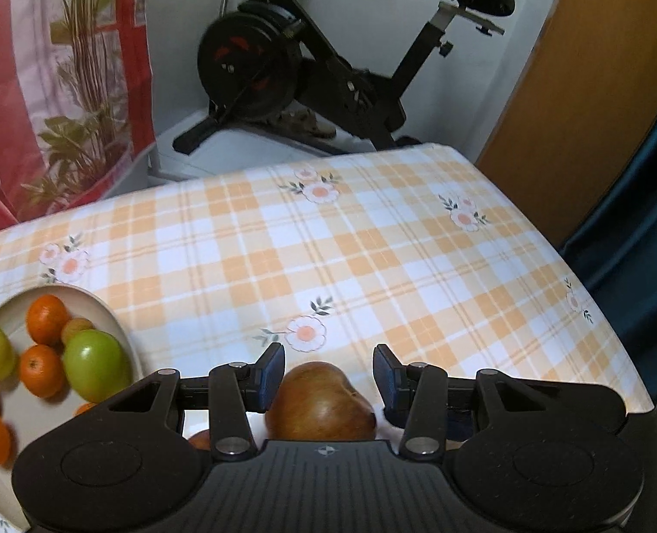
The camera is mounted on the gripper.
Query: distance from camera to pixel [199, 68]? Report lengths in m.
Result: 1.070 m
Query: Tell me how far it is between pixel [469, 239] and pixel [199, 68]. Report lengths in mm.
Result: 1279 mm
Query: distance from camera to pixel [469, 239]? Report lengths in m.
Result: 0.340 m
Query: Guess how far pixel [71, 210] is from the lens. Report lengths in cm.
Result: 28.1 cm
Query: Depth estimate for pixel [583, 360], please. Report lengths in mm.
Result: 262 mm
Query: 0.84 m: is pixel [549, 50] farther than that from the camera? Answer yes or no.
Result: no
